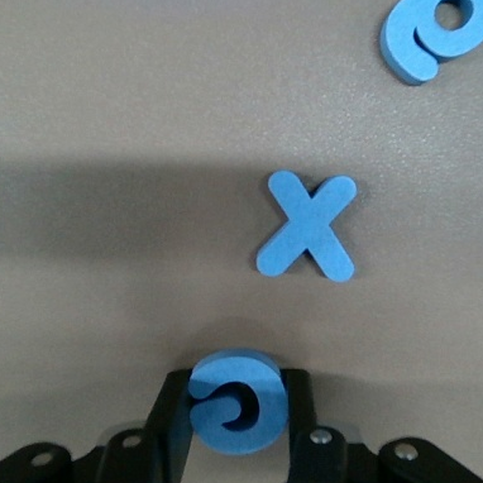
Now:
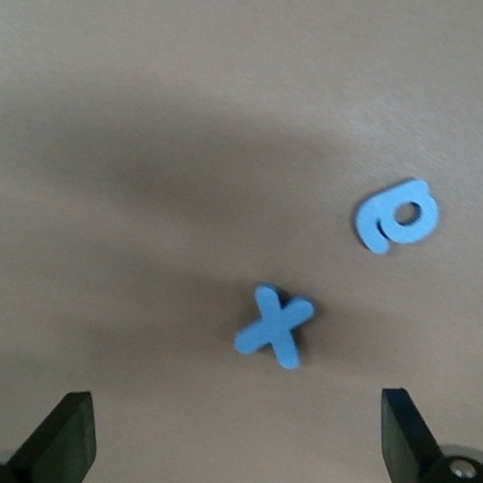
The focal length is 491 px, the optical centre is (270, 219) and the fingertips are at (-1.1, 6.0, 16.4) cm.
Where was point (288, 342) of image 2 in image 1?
[332, 242]
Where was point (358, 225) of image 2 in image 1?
[389, 47]
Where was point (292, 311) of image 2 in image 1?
[327, 196]
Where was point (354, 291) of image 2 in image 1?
[403, 146]
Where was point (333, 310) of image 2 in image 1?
[380, 182]
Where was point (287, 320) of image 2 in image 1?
[322, 212]
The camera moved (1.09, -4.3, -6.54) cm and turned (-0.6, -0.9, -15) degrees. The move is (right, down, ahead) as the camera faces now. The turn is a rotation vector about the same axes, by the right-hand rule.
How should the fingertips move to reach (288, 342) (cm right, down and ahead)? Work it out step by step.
In image 1: (332, 242)
Lens distortion: small
Without the rotation = (332, 242) rotated by (0.6, 0.9, 15) degrees = (332, 253)
Disparity in y = 253 - 342 = -89 px
Pixels from centre = 253 - 219 = 34 px
Depth = (focal length · move down - pixels from centre · move ahead) / disparity = (491 · (-4.3) - 34 · (-6.54)) / (-89) = (-2111.3 - (-222.36)) / (-89) = -1888.94 / (-89) = 21.2 cm
Right of the camera = (x - centre x) · depth / focal length = (288 - 270) · 21.2 / 491 = 0.8 cm
Down from the camera = (y - centre y) · depth / focal length = (342 - 219) · 21.2 / 491 = 5.3 cm
From the fingertips = (right, down, depth) - fingertips = (0.8, 5.3, 21.2) - (-1.1, 6.0, 16.4) = (1.9, -0.7, 4.8) cm
Between the fingers? no
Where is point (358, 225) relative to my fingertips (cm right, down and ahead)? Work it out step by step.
In image 1: (389, 47)
Lens distortion: small
Without the rotation = (389, 47) rotated by (0.6, 0.9, 15) degrees = (439, 78)
Disparity in y = 78 - 225 = -147 px
Pixels from centre = 78 - 219 = -141 px
Depth = (focal length · move down - pixels from centre · move ahead) / disparity = (491 · (-4.3) - (-141) · (-6.54)) / (-147) = (-2111.3 - 922.14) / (-147) = -3033.44 / (-147) = 20.6 cm
Right of the camera = (x - centre x) · depth / focal length = (358 - 270) · 20.6 / 491 = 3.7 cm
Down from the camera = (y - centre y) · depth / focal length = (225 - 219) · 20.6 / 491 = 0.3 cm
From the fingertips = (right, down, depth) - fingertips = (3.7, 0.3, 20.6) - (-1.1, 6.0, 16.4) = (4.8, -5.7, 4.2) cm
Between the fingers? no
